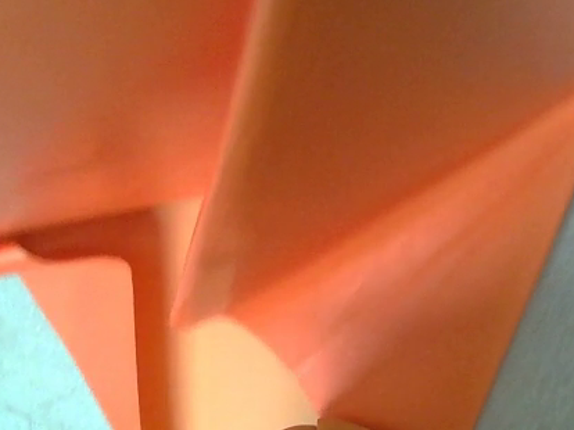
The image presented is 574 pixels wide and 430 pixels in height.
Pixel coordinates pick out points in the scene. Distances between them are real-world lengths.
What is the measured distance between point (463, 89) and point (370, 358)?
0.146 ft

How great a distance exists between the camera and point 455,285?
3.14 inches

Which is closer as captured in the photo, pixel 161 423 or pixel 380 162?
pixel 380 162

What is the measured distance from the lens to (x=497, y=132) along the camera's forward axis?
76 millimetres

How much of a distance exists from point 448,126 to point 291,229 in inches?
1.17

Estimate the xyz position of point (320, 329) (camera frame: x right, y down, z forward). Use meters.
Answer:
(0.006, 0.020, 0.094)

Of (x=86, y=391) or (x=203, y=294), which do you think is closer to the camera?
(x=203, y=294)

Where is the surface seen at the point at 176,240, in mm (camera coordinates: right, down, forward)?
(-22, 5, 113)

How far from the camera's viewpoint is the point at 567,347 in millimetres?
71

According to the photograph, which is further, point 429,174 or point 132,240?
point 132,240

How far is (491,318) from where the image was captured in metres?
0.077

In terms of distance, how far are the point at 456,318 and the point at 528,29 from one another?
0.133 ft

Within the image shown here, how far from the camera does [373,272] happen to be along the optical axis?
3.48 inches

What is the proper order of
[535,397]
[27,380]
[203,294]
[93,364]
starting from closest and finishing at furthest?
[535,397]
[203,294]
[93,364]
[27,380]

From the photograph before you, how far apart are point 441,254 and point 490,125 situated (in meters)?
0.020

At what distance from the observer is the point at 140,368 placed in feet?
0.389

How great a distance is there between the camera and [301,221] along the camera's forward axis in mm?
88

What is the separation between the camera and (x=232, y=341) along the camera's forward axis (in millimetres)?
107

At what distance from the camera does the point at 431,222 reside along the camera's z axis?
8.3cm

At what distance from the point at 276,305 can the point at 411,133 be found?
4.2 cm

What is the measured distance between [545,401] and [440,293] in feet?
0.069

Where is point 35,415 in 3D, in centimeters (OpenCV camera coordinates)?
(-7.0, 5.6, 15.1)

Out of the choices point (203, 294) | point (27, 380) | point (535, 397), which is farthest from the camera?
point (27, 380)
